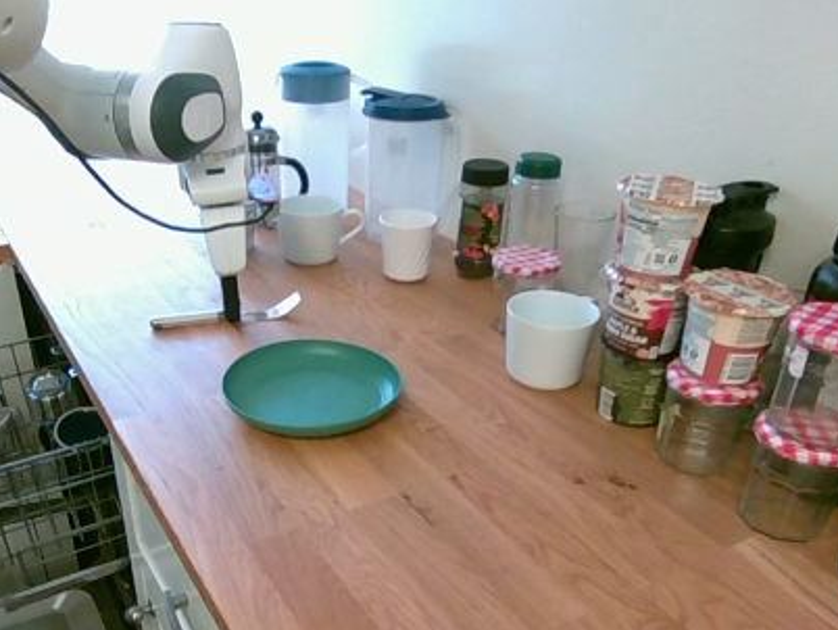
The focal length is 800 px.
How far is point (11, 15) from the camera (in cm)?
60.0
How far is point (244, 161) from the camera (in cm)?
90.8
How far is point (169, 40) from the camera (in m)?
0.820
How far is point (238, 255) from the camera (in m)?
0.902
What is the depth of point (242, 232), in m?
0.892
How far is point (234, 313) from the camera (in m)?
1.032
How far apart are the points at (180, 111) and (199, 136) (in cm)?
3.5
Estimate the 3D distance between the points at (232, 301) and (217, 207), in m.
0.155
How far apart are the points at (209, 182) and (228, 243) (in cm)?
6.7
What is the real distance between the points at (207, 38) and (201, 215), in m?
0.178
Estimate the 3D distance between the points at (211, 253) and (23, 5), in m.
0.331
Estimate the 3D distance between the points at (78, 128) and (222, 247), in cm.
18.8
